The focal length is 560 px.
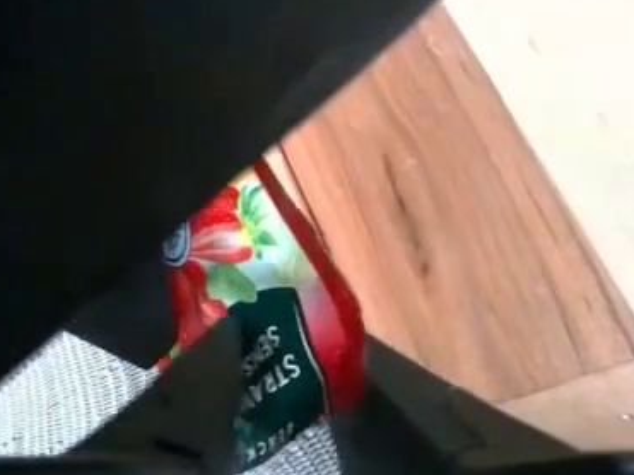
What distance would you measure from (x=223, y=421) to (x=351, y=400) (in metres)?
0.023

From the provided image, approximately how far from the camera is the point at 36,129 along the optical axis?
35 mm

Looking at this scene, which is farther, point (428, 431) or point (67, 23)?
point (428, 431)

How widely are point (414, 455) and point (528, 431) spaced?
0.013m

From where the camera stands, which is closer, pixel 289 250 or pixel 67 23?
pixel 67 23

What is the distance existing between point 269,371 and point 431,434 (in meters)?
0.030

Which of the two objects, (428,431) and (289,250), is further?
(289,250)

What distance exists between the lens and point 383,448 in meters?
0.075

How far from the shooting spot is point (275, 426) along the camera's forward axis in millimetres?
83

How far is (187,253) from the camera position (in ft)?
0.318

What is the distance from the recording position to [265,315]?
0.090 metres

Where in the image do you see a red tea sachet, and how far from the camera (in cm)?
(262, 320), 9.0 cm

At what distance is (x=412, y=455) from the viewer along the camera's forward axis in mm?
67

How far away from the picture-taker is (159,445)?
57 mm

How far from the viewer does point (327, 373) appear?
0.086m

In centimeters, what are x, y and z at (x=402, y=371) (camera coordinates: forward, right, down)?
(8.1, 1.2, 1.9)

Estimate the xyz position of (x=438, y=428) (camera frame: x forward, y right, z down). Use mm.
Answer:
(65, 13, 22)
